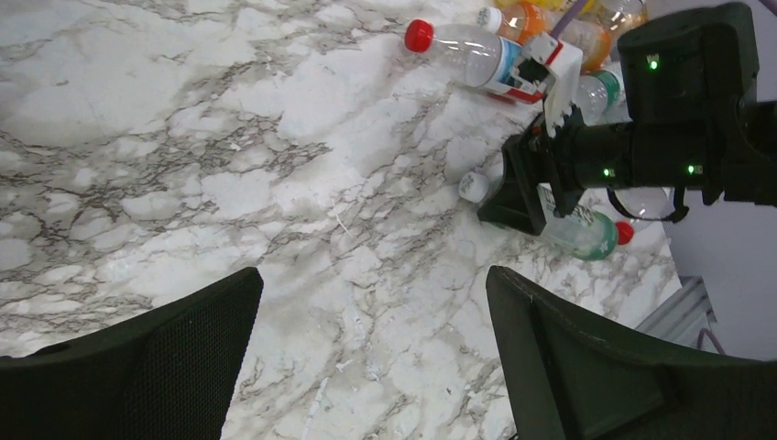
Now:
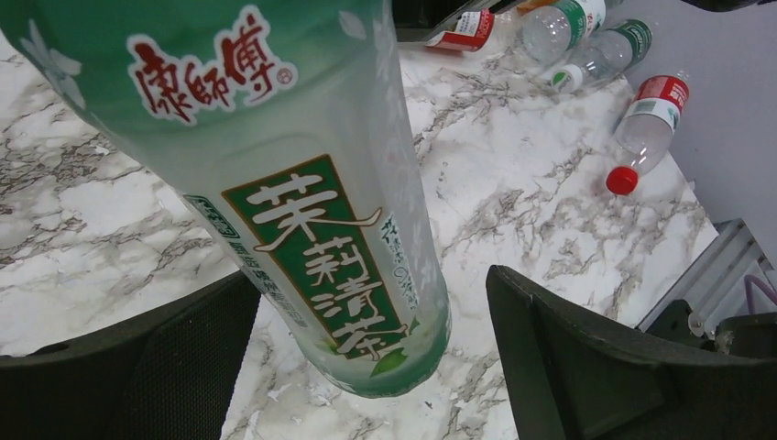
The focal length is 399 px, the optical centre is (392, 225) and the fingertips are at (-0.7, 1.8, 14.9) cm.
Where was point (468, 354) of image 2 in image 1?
[482, 355]
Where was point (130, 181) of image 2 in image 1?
[254, 177]
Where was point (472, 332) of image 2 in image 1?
[485, 339]
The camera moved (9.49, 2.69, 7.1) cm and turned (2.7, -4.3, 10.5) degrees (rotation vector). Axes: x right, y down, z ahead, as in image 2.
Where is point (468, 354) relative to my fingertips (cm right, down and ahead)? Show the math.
In image 1: (482, 355)
Lens distortion: small
With the camera's turn undone = (482, 355) rotated by (-2.7, 4.3, -10.5) degrees = (541, 357)
Shift in x = 541 - 468 = 73 px
Pixels from centre = 541 - 392 = 149 px
Depth = (focal length * move right - pixels from centre * move ahead) / shift = (399 * 9.49 - 149 * 7.1) / 73 = (3786.51 - 1057.9) / 73 = 2728.61 / 73 = 37.4 cm
Right of the camera = (x - centre x) * depth / focal length = (468 - 392) * 37.4 / 399 = 7.1 cm
Down from the camera = (y - centre y) * depth / focal length = (354 - 225) * 37.4 / 399 = 12.1 cm
From the fingertips = (right, down, depth) - fingertips = (7.1, 12.1, 37.4) - (-0.7, 1.8, 14.9) = (7.8, 10.3, 22.5) cm
Between the fingers? no
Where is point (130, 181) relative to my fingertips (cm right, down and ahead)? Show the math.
In image 1: (254, 177)
Lens distortion: small
With the camera's turn undone = (254, 177) rotated by (-2.7, 4.3, -10.5) degrees = (282, 219)
Shift in x = 282 - 130 = 152 px
Pixels from centre = 282 - 392 = -110 px
Depth = (focal length * move right - pixels from centre * move ahead) / shift = (399 * 9.49 - (-110) * 7.1) / 152 = (3786.51 - (-781)) / 152 = 4567.51 / 152 = 30.0 cm
Right of the camera ≈ -19.9 cm
Down from the camera ≈ -3.3 cm
From the fingertips = (right, down, depth) - fingertips = (-19.9, -3.3, 30.0) - (-0.7, 1.8, 14.9) = (-19.2, -5.1, 15.1) cm
Between the fingers? no
